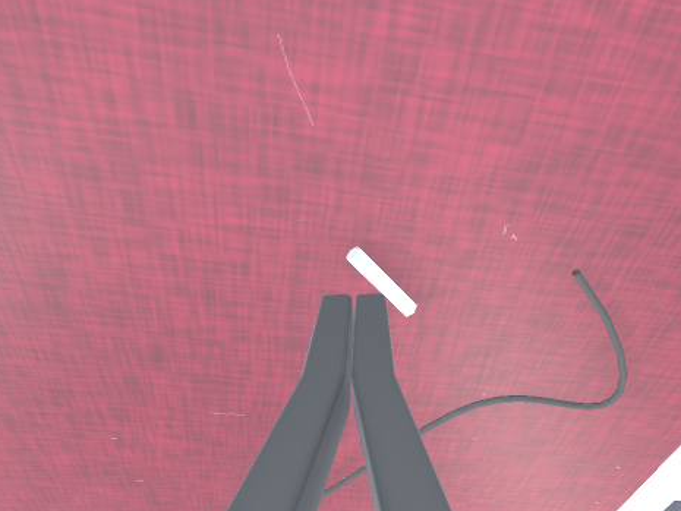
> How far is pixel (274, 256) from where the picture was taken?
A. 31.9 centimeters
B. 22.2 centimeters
B. 22.2 centimeters
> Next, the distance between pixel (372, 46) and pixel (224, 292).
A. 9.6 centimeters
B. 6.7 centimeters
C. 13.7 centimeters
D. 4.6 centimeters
C. 13.7 centimeters
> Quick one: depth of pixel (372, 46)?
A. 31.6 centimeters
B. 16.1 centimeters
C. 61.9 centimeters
B. 16.1 centimeters
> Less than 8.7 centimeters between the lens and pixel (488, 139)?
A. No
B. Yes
A. No
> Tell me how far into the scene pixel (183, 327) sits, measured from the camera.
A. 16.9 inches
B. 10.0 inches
B. 10.0 inches
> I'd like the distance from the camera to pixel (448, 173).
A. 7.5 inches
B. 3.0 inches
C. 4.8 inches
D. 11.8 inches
A. 7.5 inches
